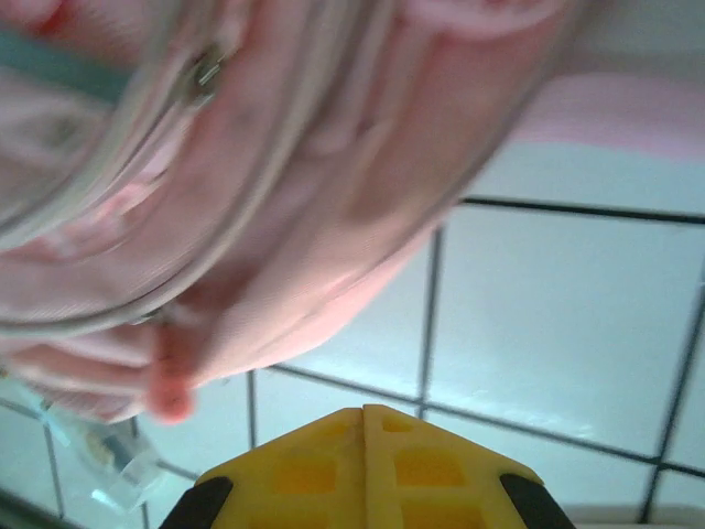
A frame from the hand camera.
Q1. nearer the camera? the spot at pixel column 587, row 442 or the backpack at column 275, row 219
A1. The closer one is the backpack at column 275, row 219.

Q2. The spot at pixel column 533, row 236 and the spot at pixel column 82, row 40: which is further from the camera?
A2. I think the spot at pixel column 533, row 236.

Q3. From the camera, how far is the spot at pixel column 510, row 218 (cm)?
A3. Maybe 17.6 centimeters.

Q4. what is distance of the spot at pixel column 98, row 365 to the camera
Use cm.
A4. It's 15.1 centimeters away.

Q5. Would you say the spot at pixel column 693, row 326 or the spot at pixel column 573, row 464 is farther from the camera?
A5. The spot at pixel column 573, row 464 is further away.

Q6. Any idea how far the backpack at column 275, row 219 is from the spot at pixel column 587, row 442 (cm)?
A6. About 16.2 centimeters, straight-line.

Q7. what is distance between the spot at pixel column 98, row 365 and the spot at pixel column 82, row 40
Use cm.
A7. Best guess: 10.5 centimeters.

